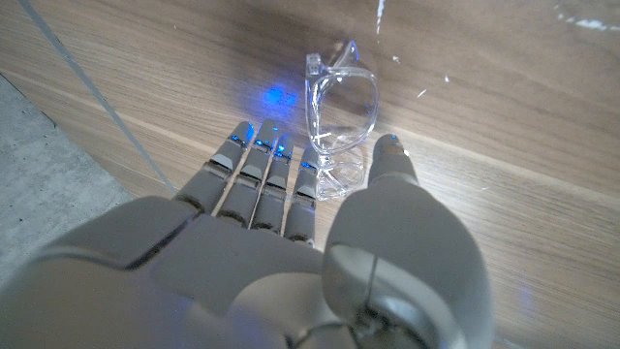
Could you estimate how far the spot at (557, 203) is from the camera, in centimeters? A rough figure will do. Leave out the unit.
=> 15
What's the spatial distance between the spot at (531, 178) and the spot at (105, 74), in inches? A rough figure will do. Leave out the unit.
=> 16
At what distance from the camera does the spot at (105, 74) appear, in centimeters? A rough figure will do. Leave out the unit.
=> 23
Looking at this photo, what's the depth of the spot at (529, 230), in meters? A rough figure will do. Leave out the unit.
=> 0.18
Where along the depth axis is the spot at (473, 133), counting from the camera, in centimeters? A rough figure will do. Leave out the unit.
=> 14
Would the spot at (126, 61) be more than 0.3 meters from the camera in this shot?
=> no
